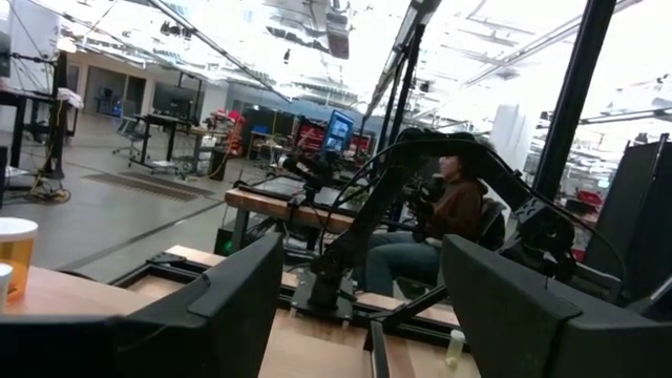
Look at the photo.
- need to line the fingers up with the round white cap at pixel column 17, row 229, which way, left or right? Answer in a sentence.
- Relative to the end effector, the round white cap at pixel column 17, row 229 falls on the left.
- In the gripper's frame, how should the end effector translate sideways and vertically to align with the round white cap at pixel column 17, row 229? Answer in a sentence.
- The alignment correction needed for the round white cap at pixel column 17, row 229 in the gripper's own frame is 28.4 cm to the left and 7.3 cm down.
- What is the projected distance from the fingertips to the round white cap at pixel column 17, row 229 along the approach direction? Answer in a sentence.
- For the fingertips to be even with the round white cap at pixel column 17, row 229, the arm must advance 16.1 cm.
